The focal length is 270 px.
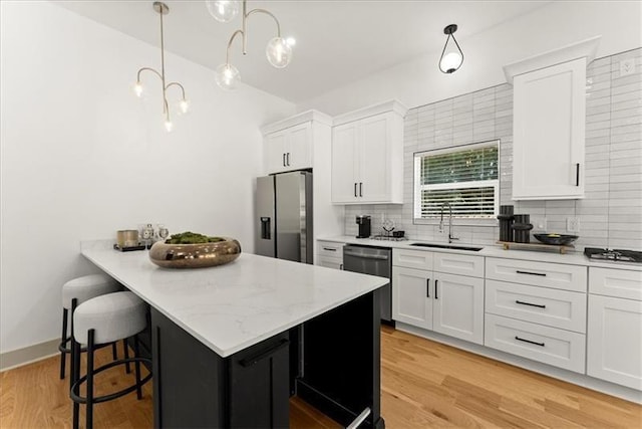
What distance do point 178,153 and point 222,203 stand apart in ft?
2.54

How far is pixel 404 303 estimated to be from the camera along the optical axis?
8.96ft

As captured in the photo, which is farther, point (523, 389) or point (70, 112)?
point (70, 112)

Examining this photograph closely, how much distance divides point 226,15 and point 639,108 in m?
2.95

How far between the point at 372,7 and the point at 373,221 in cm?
227

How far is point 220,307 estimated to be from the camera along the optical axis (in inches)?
38.8

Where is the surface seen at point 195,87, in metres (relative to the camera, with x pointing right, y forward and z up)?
(-1.50, 3.25, 1.51)

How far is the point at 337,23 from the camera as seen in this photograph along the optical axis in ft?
8.61

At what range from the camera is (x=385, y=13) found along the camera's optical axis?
248 cm

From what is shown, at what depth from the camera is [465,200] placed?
295 cm

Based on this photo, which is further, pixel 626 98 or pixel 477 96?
pixel 477 96

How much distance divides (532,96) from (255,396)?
281 cm

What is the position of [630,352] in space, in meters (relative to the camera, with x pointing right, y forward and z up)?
(1.95, 1.71, -0.86)

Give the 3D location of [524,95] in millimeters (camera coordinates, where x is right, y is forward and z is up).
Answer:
(1681, 2256, 979)

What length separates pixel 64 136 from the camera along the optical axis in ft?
7.82

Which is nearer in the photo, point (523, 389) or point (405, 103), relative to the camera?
point (523, 389)

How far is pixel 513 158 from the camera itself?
7.69 feet

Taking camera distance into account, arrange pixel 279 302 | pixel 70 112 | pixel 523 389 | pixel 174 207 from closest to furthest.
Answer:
pixel 279 302 < pixel 523 389 < pixel 70 112 < pixel 174 207

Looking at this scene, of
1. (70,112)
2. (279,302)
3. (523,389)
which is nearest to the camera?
(279,302)

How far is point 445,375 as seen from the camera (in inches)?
80.0

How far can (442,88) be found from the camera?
3.02 m

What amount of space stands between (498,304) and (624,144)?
156 cm

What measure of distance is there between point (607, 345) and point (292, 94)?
427 centimetres
